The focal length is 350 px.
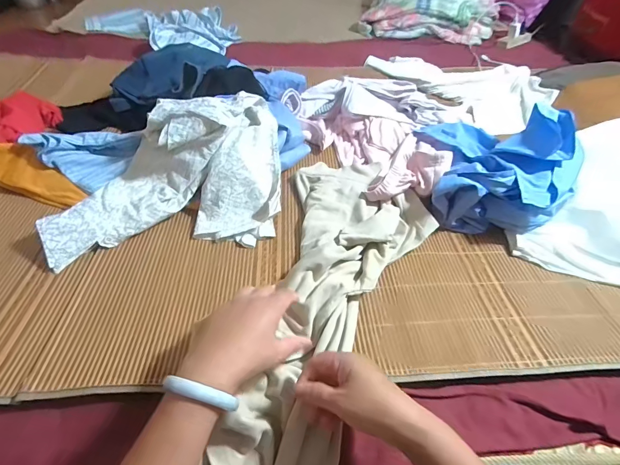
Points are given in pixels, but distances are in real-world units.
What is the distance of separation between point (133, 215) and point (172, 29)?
83.7cm

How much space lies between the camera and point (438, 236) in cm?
66.0

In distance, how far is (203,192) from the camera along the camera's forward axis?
629 millimetres

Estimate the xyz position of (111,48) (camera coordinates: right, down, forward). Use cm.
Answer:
(-69.6, -64.6, 123.3)

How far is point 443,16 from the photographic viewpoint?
1.295m

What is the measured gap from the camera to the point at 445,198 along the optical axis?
63.1 cm

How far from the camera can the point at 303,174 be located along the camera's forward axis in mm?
723

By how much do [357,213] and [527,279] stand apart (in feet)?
1.007

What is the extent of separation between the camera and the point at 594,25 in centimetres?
125.7

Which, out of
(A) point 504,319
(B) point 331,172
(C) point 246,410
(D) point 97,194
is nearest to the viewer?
(C) point 246,410

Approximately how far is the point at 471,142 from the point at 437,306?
16.75 inches

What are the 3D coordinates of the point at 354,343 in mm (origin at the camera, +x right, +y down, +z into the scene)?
(61, 152, 480)

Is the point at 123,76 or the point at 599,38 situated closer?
the point at 123,76

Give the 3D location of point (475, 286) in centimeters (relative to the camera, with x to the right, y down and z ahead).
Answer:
(27.2, 8.8, 57.6)

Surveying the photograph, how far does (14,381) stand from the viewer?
422mm

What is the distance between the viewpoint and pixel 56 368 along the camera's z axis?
0.457 meters

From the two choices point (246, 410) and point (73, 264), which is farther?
point (73, 264)

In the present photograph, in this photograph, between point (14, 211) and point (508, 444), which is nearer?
point (508, 444)

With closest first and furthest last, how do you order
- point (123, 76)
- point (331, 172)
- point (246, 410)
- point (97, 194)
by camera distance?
point (246, 410)
point (97, 194)
point (331, 172)
point (123, 76)

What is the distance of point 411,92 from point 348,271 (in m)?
0.581

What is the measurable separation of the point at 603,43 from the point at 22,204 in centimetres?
178.9

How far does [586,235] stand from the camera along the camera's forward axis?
616mm

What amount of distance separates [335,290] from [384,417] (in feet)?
0.643
